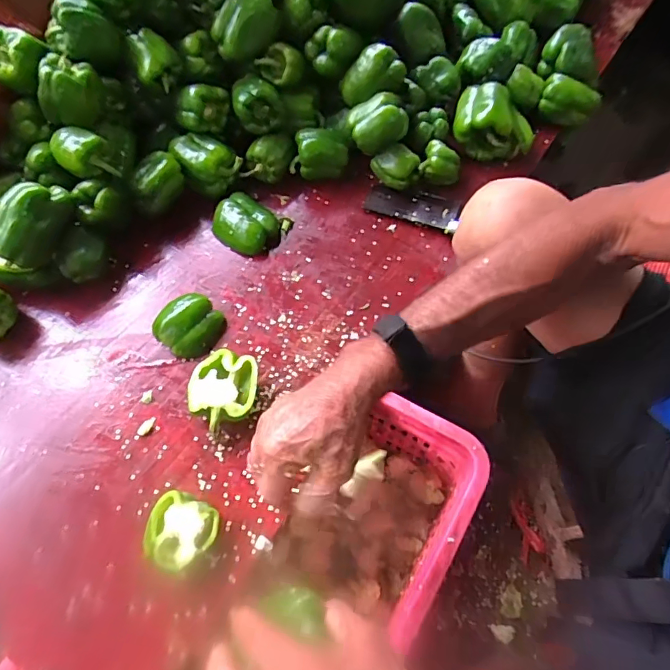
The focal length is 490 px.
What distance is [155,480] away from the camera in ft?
1.733

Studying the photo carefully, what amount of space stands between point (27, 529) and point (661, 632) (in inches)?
23.21

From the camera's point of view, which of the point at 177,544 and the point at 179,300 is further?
the point at 179,300

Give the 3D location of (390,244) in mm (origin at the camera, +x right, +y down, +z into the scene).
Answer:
(79, -127, 683)

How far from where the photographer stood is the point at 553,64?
83.8 centimetres

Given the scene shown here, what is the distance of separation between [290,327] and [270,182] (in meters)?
0.238

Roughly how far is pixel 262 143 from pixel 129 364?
351 mm

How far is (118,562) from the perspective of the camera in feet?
1.610

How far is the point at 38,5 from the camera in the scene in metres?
0.654

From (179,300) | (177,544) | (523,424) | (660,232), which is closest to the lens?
(660,232)

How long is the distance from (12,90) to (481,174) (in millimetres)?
644

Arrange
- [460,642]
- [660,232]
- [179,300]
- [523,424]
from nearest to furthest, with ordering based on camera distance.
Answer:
[660,232] < [179,300] < [460,642] < [523,424]

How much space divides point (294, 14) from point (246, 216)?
28.1cm

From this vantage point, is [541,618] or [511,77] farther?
[511,77]

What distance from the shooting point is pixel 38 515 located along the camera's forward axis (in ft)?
1.667

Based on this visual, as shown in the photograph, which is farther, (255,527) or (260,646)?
(255,527)

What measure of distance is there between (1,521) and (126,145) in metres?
0.486

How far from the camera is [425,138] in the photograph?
2.380ft

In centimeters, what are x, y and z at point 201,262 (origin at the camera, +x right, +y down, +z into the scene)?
(-18.2, -9.9, 66.5)

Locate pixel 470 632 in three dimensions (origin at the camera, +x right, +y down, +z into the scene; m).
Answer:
(0.193, 0.424, 0.692)

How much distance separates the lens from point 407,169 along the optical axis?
701 millimetres

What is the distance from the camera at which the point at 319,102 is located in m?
0.724

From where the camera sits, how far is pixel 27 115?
2.055 feet
